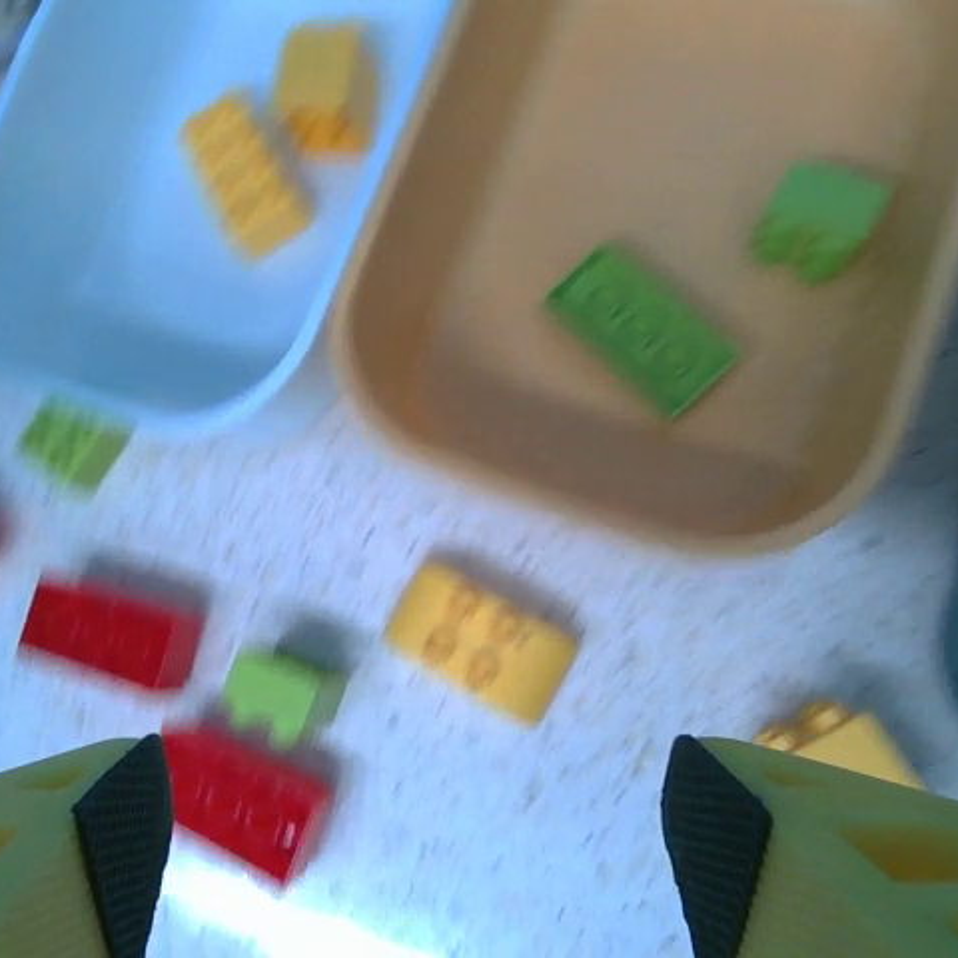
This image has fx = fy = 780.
If the goal is to widen the gap to the blurred red brick at pixel (242, 795), should the gripper travel up or down in the image? up
Toward the orange tray at pixel (621, 120): must the blurred red brick at pixel (242, 795) shift left or right in the frame? right
Quick check: if the gripper pushes 20 cm straight ahead, do the fingertips stop short of the blurred red brick at pixel (242, 795)? Return a boolean. false
Should the gripper move down or up in the image to line up with the orange tray at pixel (621, 120)? up
